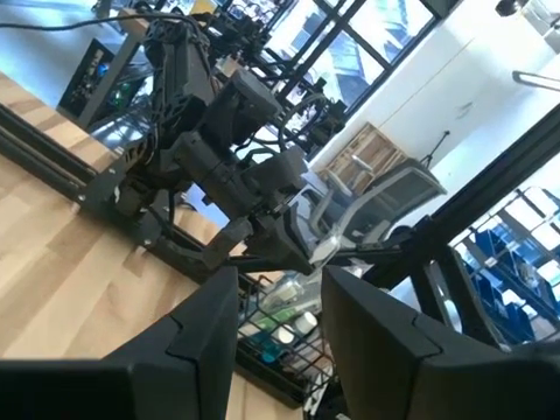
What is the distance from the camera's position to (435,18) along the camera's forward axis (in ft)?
12.425

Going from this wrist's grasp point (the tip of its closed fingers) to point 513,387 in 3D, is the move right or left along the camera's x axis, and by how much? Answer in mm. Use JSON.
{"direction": "right", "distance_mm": 24}

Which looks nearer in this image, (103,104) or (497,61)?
(103,104)

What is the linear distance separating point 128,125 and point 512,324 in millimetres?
4104

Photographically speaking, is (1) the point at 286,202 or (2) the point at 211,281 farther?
(1) the point at 286,202

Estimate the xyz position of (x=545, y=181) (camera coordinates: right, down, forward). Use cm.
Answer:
(261.1, -28.1, 393.0)

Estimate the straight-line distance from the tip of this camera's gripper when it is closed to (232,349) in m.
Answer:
0.027

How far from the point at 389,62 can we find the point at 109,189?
149.78 inches

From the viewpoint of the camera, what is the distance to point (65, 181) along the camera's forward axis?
505 mm

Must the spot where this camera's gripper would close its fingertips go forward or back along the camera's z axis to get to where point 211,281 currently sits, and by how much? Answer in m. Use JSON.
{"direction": "back", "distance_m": 0.018}

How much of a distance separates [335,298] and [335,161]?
421.7cm

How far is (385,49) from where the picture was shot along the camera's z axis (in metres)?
3.812

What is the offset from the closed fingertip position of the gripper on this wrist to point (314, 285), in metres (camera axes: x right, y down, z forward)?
(0.039, 0.071, 0.351)

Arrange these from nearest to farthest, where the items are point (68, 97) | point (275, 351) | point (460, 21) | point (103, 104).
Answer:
point (275, 351), point (103, 104), point (68, 97), point (460, 21)

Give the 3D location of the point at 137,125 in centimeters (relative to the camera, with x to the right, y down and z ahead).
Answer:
(-91.2, -53.8, 234.1)

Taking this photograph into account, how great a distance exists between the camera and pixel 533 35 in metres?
3.705

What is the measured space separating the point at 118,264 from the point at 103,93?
1452 millimetres

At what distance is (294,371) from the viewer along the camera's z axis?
0.522 m

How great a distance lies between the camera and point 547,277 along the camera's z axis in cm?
396.9

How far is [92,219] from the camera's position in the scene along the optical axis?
514 millimetres

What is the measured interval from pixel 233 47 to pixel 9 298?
1596mm

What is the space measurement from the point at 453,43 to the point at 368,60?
81.6 cm

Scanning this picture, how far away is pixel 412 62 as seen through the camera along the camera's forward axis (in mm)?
3885

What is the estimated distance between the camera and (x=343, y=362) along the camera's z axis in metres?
0.090

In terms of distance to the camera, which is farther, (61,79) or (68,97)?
(61,79)

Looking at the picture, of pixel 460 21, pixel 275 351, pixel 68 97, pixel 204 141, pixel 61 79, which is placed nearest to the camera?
pixel 204 141

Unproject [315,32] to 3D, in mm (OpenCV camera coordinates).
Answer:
(308, -1581, 3399)
